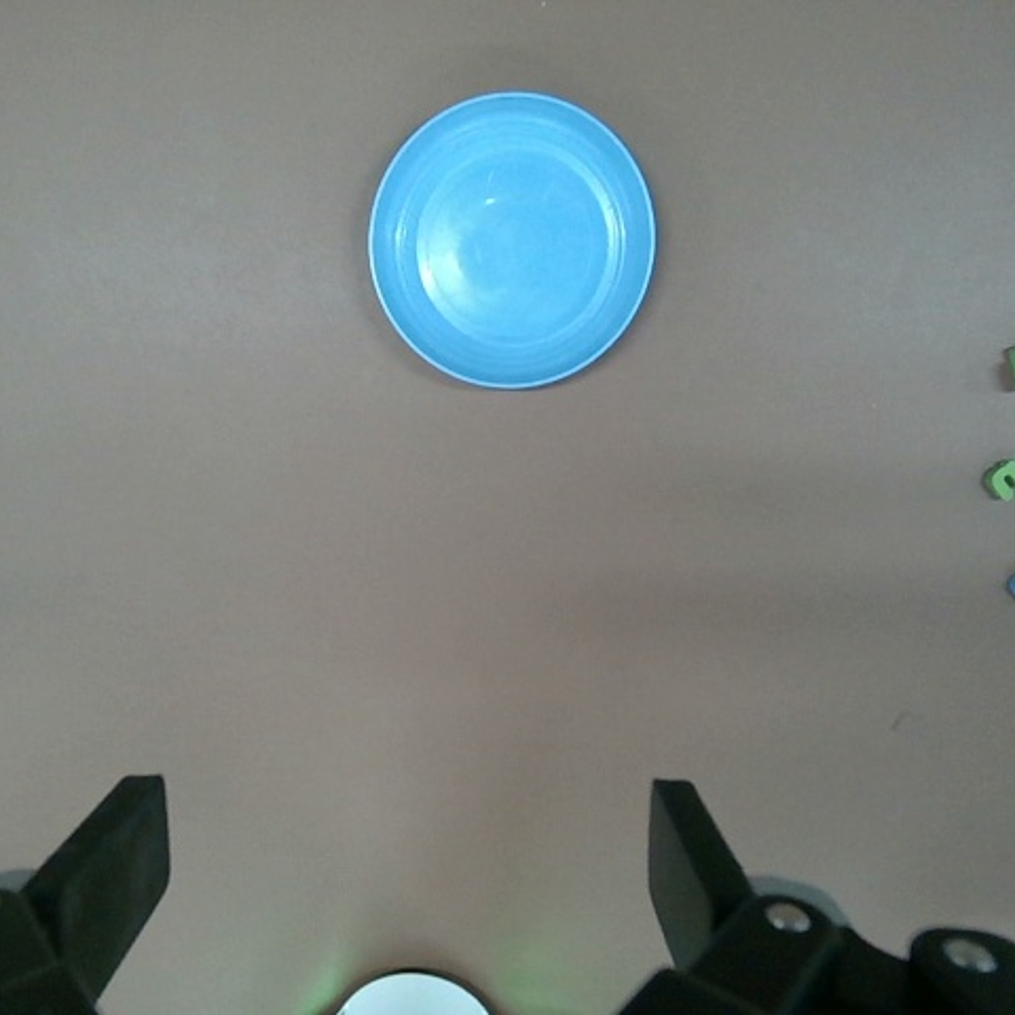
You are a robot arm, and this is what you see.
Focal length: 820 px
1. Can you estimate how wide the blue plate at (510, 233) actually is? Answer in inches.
I'd estimate 7.8 in.
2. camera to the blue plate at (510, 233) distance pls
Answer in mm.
Estimated at 586 mm.
